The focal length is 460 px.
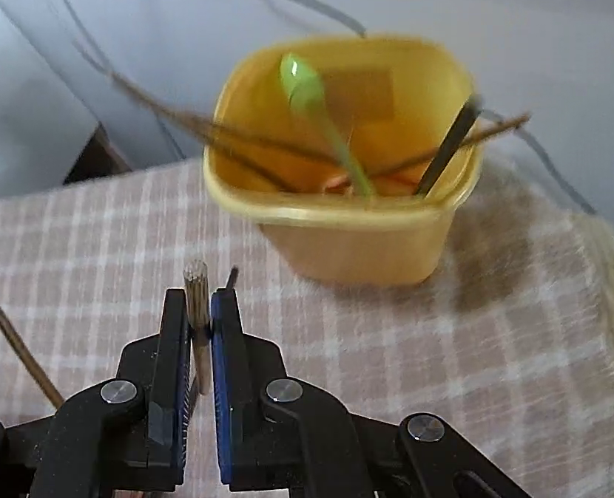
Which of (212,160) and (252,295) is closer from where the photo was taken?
(212,160)

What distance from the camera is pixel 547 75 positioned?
0.294 metres

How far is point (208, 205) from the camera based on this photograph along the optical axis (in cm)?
38.1

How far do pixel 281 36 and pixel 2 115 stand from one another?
0.394 metres

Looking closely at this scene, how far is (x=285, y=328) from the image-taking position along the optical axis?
12.82 inches

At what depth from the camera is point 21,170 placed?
53.7 cm

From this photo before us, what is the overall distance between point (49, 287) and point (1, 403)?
0.124m

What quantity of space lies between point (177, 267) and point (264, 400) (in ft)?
0.978

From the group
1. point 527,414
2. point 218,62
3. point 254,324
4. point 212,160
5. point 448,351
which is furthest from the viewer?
point 218,62

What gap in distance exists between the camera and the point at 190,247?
36.8 centimetres

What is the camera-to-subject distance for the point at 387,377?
29.6cm

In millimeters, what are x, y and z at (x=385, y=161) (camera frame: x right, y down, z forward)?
(60, -63, 331)

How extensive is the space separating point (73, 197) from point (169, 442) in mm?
413

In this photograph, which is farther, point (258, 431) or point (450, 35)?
point (450, 35)

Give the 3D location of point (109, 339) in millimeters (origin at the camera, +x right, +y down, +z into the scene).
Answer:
(-158, 79, 345)

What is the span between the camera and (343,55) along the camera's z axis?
0.254m

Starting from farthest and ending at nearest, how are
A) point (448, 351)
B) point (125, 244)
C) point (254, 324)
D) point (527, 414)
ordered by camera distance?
point (125, 244), point (254, 324), point (448, 351), point (527, 414)

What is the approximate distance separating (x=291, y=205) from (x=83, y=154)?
1.943 ft

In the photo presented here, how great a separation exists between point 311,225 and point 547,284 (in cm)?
19.3

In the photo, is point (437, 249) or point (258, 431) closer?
point (258, 431)

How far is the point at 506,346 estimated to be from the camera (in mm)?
283

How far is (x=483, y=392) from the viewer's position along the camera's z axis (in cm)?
27.3

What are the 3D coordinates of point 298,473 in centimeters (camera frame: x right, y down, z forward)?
(0.0, 3.7, 6.9)
